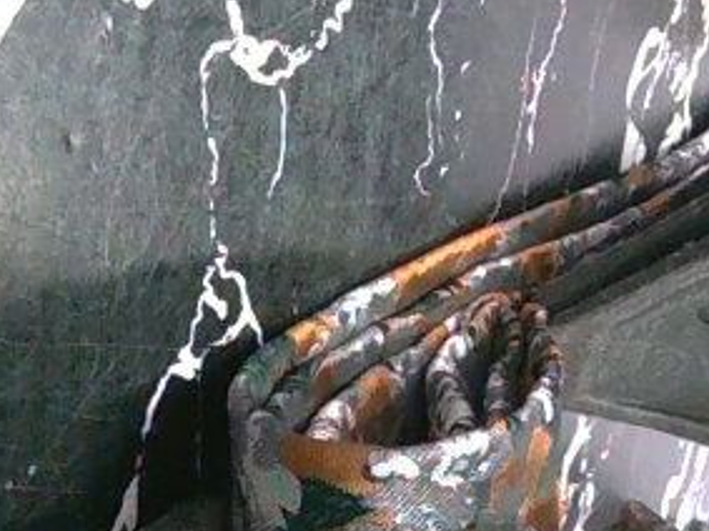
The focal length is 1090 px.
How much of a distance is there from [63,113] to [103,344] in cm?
2.7

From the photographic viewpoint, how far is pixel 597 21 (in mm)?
220

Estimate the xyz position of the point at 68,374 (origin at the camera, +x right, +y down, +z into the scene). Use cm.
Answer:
(-3.1, 1.2, 12.0)

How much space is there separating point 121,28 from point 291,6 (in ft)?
0.093

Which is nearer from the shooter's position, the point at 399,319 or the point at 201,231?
the point at 201,231

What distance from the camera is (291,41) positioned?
138 millimetres

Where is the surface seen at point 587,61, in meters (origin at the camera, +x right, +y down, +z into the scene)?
(0.047, -0.041, 0.221)

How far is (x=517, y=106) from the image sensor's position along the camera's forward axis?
198 mm

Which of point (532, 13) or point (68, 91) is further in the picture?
point (532, 13)

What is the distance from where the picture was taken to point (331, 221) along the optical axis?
0.157 meters

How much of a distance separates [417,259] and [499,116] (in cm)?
3.2

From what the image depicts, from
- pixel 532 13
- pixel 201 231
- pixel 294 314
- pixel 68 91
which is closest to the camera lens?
pixel 68 91

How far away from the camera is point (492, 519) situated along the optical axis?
5.02 inches

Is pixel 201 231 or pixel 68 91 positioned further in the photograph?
pixel 201 231

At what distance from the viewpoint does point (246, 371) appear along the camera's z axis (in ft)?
0.464

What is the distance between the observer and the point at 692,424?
193mm

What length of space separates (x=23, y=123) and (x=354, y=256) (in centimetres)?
6.7

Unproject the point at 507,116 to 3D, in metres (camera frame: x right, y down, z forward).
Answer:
(0.028, -0.026, 0.197)

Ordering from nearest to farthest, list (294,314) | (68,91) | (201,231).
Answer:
(68,91) → (201,231) → (294,314)

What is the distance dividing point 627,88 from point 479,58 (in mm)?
75

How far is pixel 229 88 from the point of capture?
0.429 ft

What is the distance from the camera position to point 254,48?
5.23 inches

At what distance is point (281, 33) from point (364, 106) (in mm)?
23
